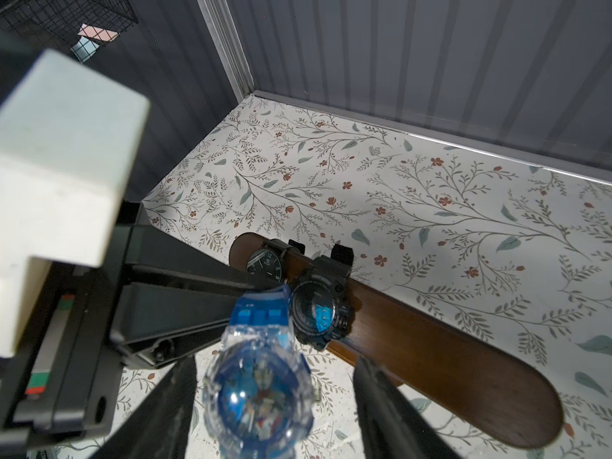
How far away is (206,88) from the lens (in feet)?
2.15

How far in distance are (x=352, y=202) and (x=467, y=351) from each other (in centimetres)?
29.0

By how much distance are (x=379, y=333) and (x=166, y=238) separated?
0.16 m

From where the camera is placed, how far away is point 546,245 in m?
0.36

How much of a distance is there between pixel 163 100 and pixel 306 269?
1.952ft

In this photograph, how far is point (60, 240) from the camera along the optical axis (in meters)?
0.05

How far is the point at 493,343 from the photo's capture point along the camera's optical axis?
31.3cm

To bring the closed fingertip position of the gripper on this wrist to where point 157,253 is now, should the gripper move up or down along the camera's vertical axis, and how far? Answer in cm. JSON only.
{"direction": "up", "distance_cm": 3.9}

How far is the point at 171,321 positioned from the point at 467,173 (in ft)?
1.52

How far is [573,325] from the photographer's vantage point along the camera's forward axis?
0.31 meters

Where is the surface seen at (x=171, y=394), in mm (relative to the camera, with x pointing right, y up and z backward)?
(-39, -44, -71)

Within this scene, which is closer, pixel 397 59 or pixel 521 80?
pixel 521 80

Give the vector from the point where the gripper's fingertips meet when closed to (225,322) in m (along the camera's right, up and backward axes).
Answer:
(-0.028, 0.009, -0.023)

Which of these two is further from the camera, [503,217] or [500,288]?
[503,217]

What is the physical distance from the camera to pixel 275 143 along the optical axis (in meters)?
0.56

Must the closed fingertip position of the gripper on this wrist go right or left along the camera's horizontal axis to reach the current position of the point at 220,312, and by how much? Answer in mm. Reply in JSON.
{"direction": "left", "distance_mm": 28}

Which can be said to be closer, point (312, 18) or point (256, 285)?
point (256, 285)

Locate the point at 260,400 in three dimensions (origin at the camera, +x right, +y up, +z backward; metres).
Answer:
(-0.014, -0.049, -0.078)

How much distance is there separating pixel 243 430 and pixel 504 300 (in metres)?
0.36

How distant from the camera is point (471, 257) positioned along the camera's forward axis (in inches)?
14.34

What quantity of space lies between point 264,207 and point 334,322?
319mm

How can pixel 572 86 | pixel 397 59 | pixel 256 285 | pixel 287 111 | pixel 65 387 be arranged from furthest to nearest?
pixel 287 111 > pixel 397 59 > pixel 572 86 > pixel 256 285 > pixel 65 387

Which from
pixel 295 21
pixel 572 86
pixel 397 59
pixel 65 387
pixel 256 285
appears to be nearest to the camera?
pixel 65 387

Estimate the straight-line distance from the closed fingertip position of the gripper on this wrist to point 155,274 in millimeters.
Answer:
63

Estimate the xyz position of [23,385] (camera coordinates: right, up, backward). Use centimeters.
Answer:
(-8.7, -4.5, -7.1)

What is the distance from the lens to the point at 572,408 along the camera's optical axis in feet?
0.91

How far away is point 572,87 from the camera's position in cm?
36.5
